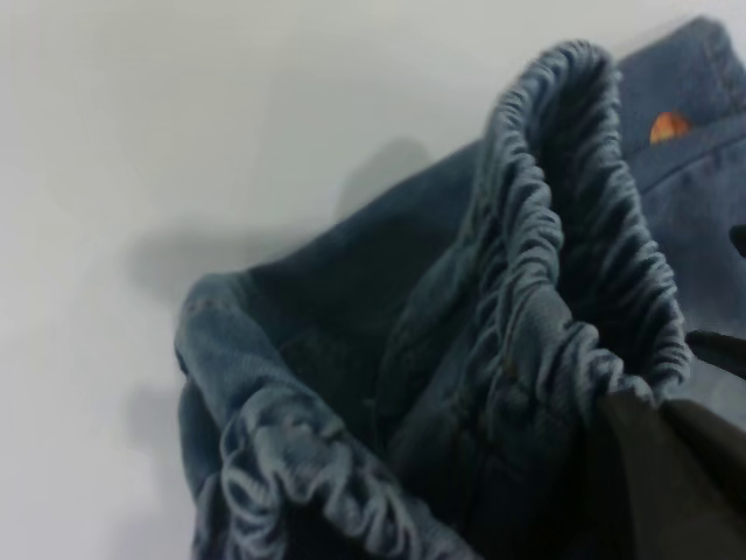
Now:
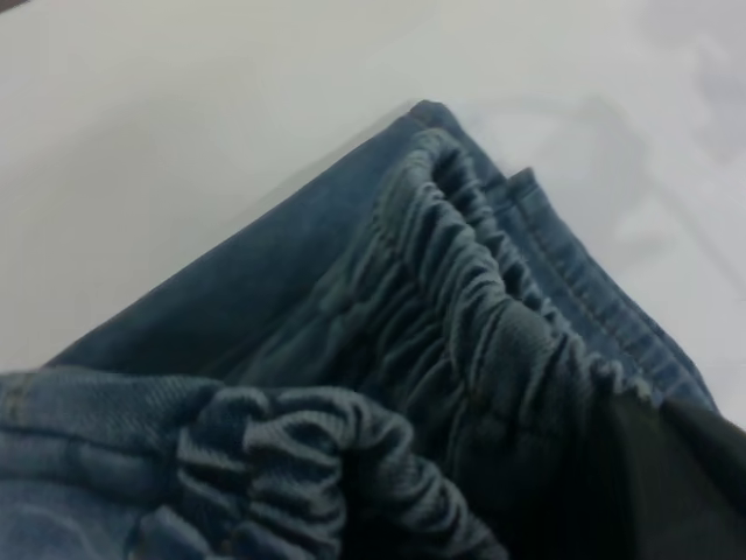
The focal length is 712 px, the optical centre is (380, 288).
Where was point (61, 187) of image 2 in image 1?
[422, 43]
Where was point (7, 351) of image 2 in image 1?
[358, 168]
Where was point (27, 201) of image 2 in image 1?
[394, 48]
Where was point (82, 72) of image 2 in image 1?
out of view
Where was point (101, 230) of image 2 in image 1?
[445, 88]
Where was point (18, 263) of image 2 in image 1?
[378, 98]
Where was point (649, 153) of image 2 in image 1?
out of view
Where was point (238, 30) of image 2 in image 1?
out of view
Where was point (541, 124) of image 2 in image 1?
out of view
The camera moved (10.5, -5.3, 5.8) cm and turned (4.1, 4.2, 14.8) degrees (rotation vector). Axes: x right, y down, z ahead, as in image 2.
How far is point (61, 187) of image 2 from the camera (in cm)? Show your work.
Same point in image 1: (422, 43)
Lens distortion: small
With the camera's turn undone = (422, 43) rotated by (-4.1, -4.2, -14.8) degrees = (314, 102)
Parallax in x = 314 − 61 = 253 px
Pixels from centre = 314 − 380 = -66 px
Depth = (focal length × move right − pixels from centre × move ahead) / parallax = (712 × 10.5 − (-66) × 5.8) / 253 = (7476 − (-382.8)) / 253 = 7858.8 / 253 = 31.1 cm
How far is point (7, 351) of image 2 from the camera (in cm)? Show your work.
Same point in image 1: (358, 168)
Lens distortion: small
With the camera's turn undone = (358, 168) rotated by (-4.1, -4.2, -14.8) degrees = (283, 235)
Parallax in x = 283 − 7 = 276 px
Pixels from centre = 283 − 380 = -97 px
Depth = (focal length × move right − pixels from centre × move ahead) / parallax = (712 × 10.5 − (-97) × 5.8) / 276 = (7476 − (-562.6)) / 276 = 8038.6 / 276 = 29.1 cm
